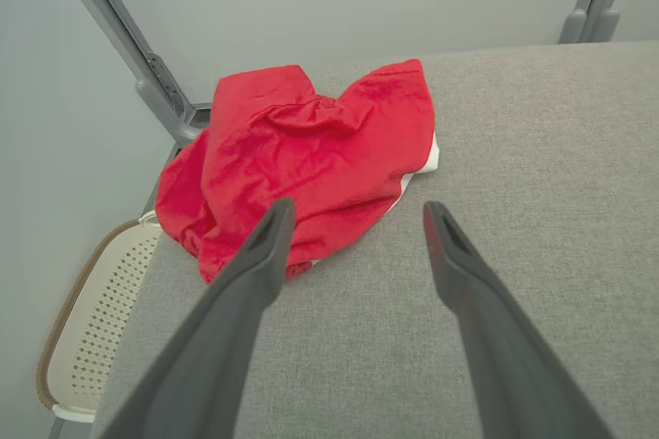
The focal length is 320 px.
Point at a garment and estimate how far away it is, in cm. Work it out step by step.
Position in the image: (309, 151)
Opposite edges: (160, 178), (436, 165)
Span in the image = √((436 - 160)² + (178 - 165)²) = 276 px
True span ≈ 23.0 cm
Distance from the camera = focal length × true span / span in the image = 320 × 23.0 / 276 = 26.7 cm
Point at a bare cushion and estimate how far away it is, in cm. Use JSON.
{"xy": [585, 198], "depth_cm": 23.9}
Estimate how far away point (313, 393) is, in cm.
19.5
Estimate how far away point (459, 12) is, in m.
0.671
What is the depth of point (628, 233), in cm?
21.8
